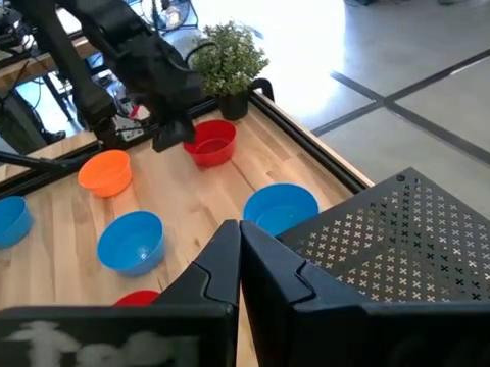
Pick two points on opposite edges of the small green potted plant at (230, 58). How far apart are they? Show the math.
Physical size ≈ 15.3 cm
Endpoints: (214, 97), (244, 27)
Size in pixels = √((244 − 214)² + (97 − 27)²) = 76 px
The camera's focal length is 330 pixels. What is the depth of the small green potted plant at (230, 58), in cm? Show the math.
Depth = focal length × physical size / size in pixels = 330 × 15.3 / 76 = 66.4 cm
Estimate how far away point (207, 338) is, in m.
0.04
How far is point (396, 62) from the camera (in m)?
2.31
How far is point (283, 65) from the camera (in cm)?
269.1
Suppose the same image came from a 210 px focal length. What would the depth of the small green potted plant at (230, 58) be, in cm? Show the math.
Depth = focal length × physical size / size in pixels = 210 × 15.3 / 76 = 42.3 cm
